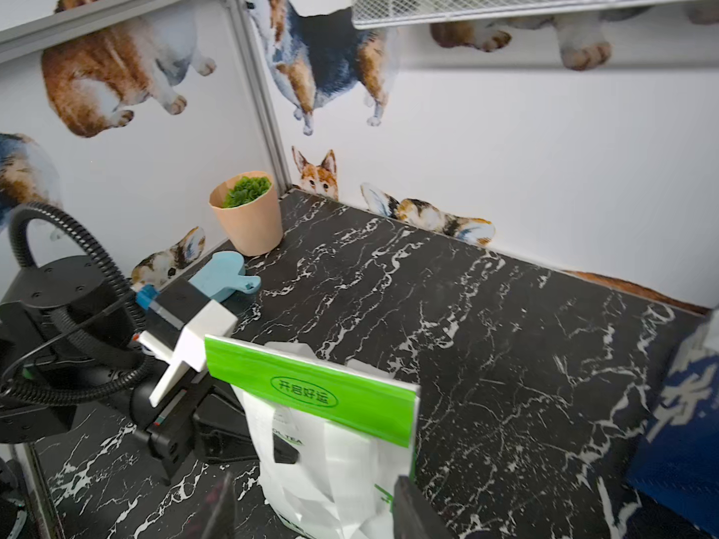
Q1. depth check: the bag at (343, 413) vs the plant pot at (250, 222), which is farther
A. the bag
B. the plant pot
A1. B

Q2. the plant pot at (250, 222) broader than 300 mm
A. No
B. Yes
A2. A

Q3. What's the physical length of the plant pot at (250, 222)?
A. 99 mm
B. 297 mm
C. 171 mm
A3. C

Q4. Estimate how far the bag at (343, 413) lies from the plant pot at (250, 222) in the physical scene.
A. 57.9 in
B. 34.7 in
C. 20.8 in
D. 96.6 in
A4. C

